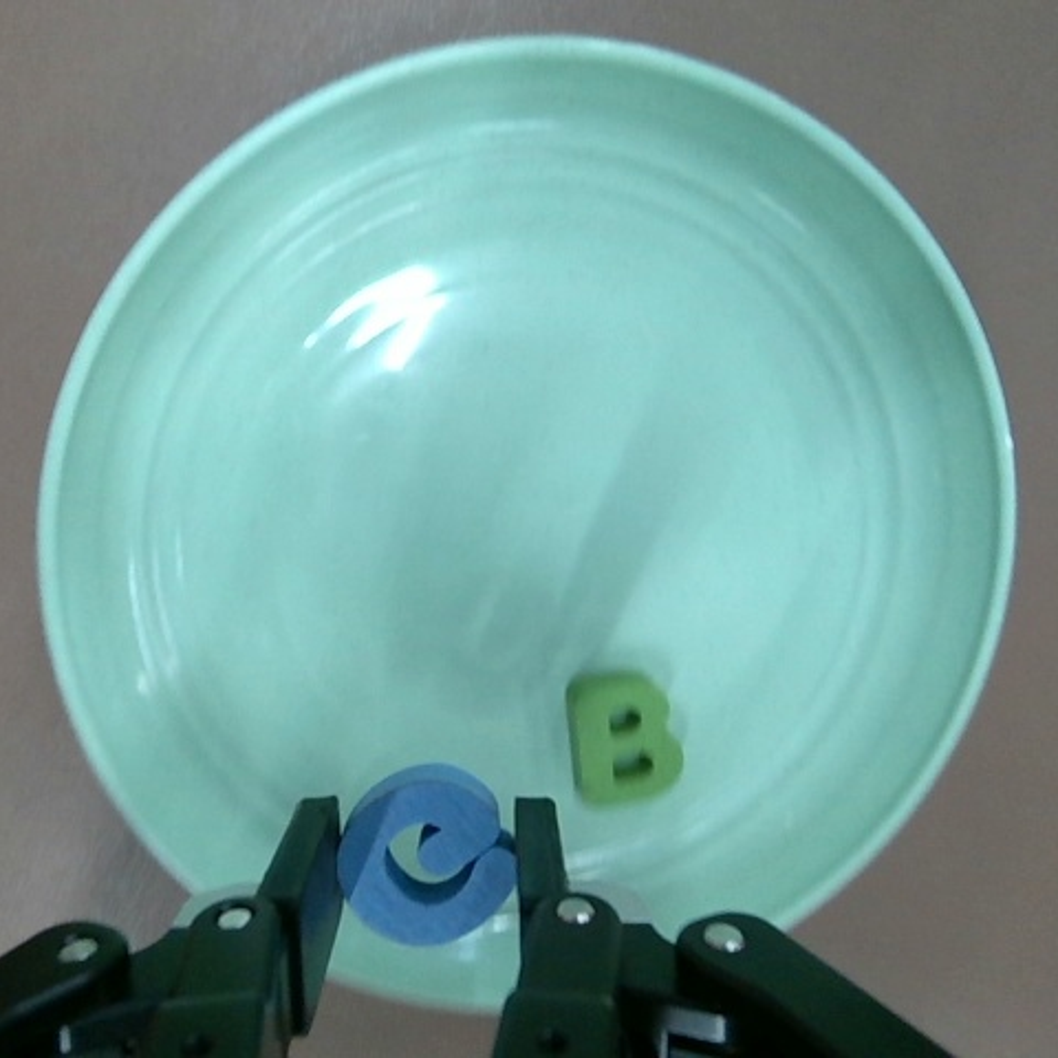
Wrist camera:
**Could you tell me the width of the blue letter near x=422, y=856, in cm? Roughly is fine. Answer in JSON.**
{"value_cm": 3}

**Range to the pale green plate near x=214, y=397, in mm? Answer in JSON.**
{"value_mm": 176}

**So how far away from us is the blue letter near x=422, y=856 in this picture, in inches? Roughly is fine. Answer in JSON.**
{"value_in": 6}

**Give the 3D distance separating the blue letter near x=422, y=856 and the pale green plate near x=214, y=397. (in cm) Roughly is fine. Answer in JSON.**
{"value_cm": 10}

